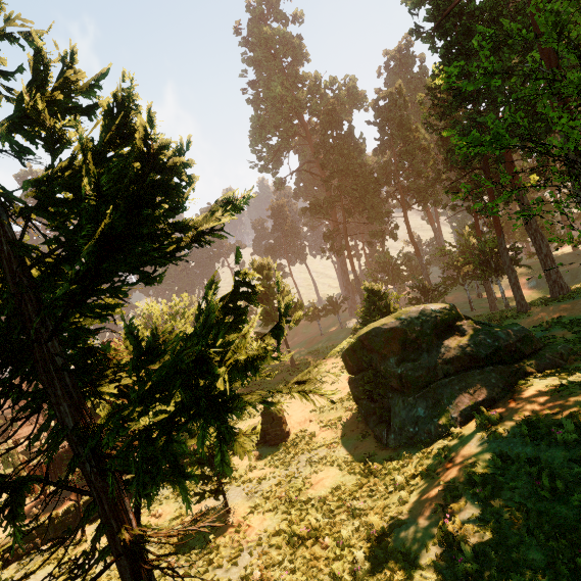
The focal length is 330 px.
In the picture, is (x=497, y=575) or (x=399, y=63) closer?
(x=497, y=575)

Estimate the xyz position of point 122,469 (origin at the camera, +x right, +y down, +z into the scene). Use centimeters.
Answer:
(-326, 346, 625)

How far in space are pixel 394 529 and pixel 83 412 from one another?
8490 millimetres

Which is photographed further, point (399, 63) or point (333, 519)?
point (399, 63)

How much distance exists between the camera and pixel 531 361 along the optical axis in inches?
487

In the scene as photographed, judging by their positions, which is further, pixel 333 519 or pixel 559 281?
pixel 559 281

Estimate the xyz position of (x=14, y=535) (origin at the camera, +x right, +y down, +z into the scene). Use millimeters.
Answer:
(-3370, 2996, 3929)

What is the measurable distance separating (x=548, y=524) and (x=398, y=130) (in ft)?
149

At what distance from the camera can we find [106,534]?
15.6ft

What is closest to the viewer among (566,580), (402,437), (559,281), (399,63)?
(566,580)

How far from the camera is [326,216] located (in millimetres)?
49440

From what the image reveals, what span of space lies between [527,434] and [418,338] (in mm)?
4827

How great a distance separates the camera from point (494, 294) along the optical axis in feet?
133

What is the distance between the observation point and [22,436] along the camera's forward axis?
28.2 m

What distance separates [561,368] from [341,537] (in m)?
9.62

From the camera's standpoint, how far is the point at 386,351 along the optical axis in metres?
13.8

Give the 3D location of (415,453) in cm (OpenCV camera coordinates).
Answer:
(448, 590, 1179)

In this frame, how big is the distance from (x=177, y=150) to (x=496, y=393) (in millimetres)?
12481

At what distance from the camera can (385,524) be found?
364 inches

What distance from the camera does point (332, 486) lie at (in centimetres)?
1217

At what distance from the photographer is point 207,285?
15.6 feet

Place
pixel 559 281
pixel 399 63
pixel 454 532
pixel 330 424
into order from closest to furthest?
pixel 454 532, pixel 330 424, pixel 559 281, pixel 399 63

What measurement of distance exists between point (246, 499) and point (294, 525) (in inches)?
147
